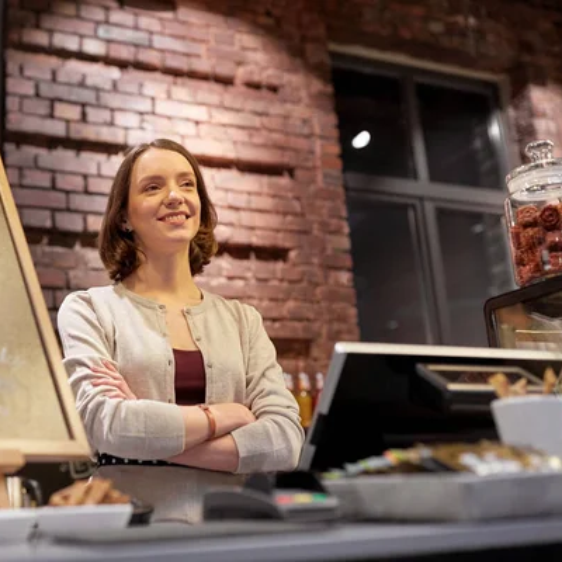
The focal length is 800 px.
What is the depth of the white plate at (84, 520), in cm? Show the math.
Edges: (35, 520), (131, 517)
Real size ≈ 9.6 cm
Apparent size = √((131 − 35)² + (520 − 517)²) = 96 px
Depth = focal length × real size ÷ apparent size = 800 × 9.6 ÷ 96 = 80.0 cm
